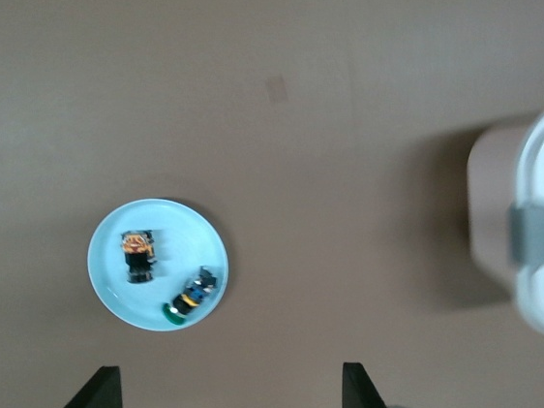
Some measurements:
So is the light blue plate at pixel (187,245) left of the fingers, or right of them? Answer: left
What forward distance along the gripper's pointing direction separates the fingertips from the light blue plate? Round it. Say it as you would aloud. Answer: thirty-five centimetres
